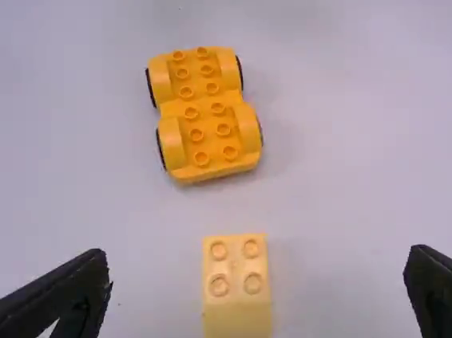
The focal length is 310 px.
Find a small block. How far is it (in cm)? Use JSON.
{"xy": [238, 282], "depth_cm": 14.5}
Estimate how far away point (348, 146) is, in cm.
21.1
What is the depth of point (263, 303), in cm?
14.2
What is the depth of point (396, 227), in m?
0.186
